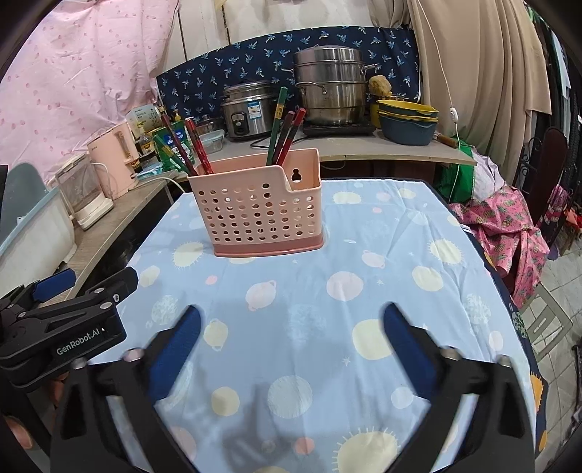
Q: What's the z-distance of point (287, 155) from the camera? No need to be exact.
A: The depth is 32 centimetres.
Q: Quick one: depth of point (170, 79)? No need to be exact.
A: The depth is 89 centimetres.
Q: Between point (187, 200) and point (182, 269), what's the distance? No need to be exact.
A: About 27 centimetres, straight-line.
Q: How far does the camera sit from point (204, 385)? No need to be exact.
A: Somewhere near 20 centimetres.
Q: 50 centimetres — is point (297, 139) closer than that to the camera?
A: no
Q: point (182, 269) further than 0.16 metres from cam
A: yes
